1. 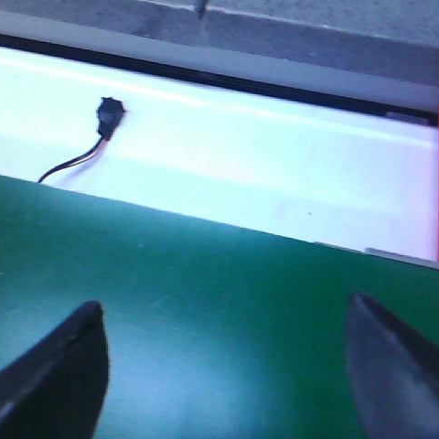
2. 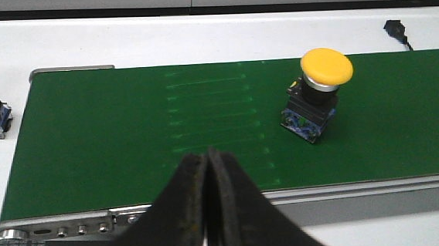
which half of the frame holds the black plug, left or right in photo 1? Left.
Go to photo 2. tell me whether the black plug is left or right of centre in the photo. Right.
